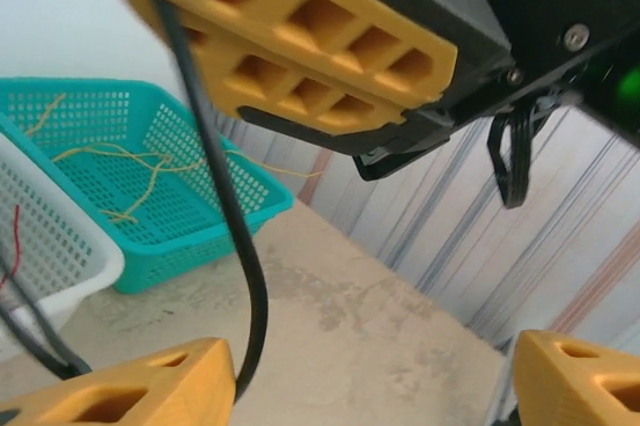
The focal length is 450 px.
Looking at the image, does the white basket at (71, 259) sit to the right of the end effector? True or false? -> False.
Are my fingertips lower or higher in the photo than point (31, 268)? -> Lower.
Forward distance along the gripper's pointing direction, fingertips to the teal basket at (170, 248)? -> 31.2 centimeters.
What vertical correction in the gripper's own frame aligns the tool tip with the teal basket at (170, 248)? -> 18.3 centimeters down.
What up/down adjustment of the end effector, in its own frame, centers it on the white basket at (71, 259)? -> 18.0 centimeters down.
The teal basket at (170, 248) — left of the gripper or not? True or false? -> True.
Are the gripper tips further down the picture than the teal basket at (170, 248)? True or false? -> True.
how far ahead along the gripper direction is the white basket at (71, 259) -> 28.6 centimeters.
